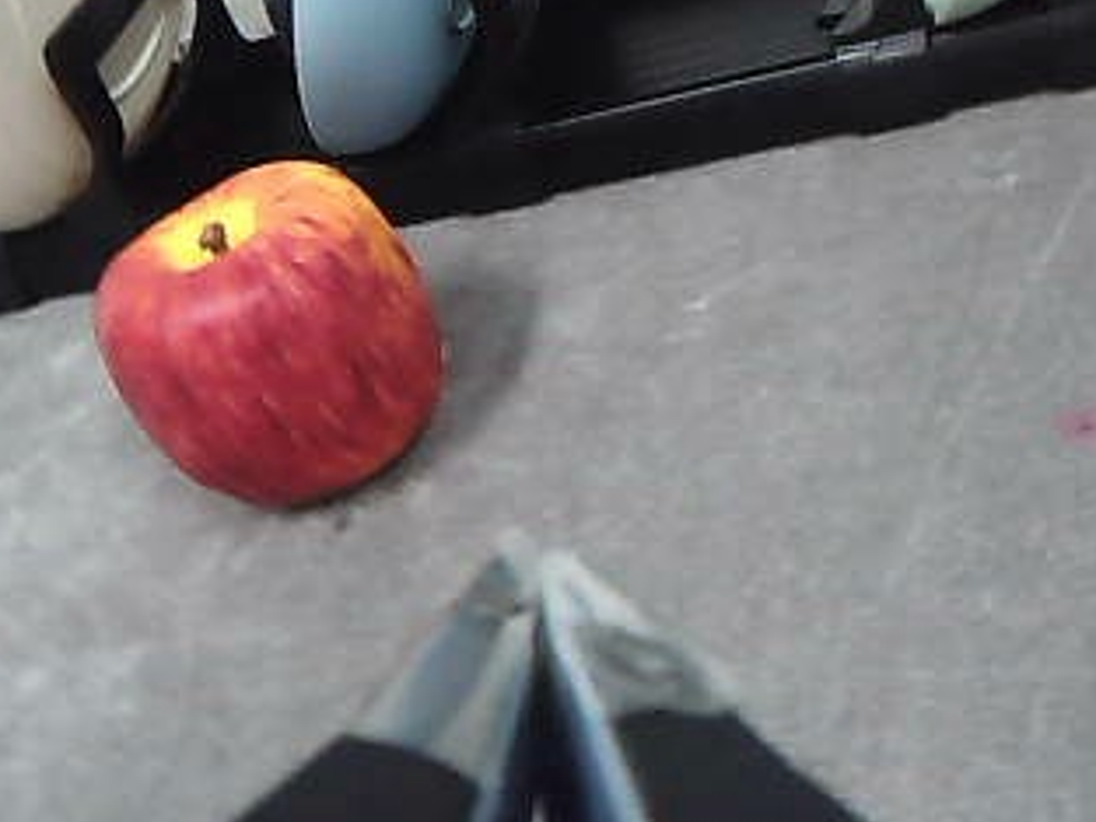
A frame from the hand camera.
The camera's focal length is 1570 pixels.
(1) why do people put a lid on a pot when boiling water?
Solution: A lid traps heat so the water boils faster.
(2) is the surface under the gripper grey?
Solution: Yes, the surface is grey.
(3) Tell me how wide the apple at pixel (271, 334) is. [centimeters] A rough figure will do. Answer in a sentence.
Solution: The breadth of the apple at pixel (271, 334) is about 7 centimetres.
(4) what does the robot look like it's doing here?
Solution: It looks like the gripper is being moved around to pick up or place a piece of fruit.
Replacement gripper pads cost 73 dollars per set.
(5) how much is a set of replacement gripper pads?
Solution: 73 dollars
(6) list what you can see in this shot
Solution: red-yellow apple, gripper jaws, grey surface, black rack-like frame, pale blue rounded item, beige item
